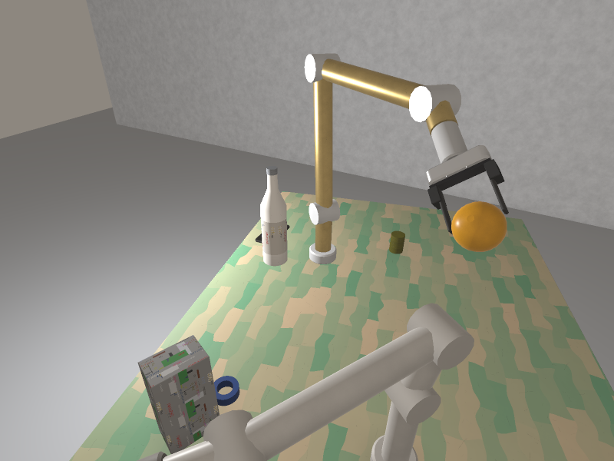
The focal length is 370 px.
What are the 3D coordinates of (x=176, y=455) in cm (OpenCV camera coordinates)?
(-13.5, 23.3, 37.9)

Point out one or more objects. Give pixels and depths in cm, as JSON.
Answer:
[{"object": "box", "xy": [180, 392], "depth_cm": 57.7}, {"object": "cylinder", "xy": [397, 242], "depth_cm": 115.7}, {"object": "bottle", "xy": [273, 222], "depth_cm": 103.8}]

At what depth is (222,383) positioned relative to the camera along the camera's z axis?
73.7 centimetres

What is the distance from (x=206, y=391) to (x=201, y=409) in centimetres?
3.8

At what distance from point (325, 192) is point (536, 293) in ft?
2.136

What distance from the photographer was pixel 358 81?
805mm

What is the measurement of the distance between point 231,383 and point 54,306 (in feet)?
5.342

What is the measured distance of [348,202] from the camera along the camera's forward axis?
4.953ft

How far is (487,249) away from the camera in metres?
0.545

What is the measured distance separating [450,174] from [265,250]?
2.056 ft

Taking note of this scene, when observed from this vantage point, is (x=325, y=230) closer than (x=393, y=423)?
No

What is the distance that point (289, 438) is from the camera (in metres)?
0.390

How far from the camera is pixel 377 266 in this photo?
1115 mm

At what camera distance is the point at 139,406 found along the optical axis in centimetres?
70.6

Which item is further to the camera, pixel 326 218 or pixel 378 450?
pixel 326 218

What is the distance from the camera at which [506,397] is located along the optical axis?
2.398 ft

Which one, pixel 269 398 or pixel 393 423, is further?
pixel 269 398

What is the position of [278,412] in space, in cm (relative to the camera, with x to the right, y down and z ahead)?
(-3.2, 20.0, 40.0)
